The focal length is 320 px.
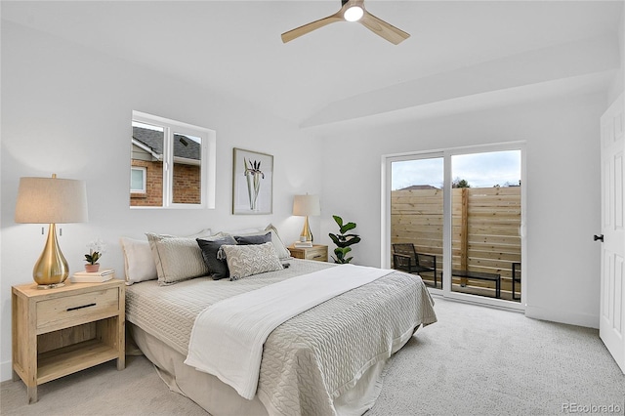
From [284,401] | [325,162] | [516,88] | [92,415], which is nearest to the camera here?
[284,401]

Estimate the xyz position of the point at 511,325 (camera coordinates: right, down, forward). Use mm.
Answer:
(2014, 1193, 3266)

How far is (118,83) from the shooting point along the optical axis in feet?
9.10

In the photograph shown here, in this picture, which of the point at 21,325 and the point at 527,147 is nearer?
the point at 21,325

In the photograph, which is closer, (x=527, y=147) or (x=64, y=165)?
(x=64, y=165)

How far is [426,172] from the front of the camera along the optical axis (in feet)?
14.5

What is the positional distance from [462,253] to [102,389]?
395cm

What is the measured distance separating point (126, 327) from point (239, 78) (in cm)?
263

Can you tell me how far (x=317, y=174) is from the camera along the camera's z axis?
203 inches

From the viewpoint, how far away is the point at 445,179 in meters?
4.21

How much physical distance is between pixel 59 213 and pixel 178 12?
5.70ft

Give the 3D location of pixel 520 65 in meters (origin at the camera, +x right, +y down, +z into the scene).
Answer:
(2.01, -1.37, 3.10)

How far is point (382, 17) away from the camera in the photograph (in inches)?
109

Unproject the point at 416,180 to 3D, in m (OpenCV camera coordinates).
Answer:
(1.46, -0.39, 4.51)

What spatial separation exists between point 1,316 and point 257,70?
116 inches

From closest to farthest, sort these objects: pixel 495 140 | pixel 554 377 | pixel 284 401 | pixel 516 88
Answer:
pixel 284 401, pixel 554 377, pixel 516 88, pixel 495 140

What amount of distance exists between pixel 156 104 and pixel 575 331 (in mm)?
4562

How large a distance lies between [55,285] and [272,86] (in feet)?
9.24

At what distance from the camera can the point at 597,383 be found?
7.20ft

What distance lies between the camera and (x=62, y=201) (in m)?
2.09

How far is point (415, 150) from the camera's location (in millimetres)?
4375

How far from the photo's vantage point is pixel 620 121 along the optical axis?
2.46 m
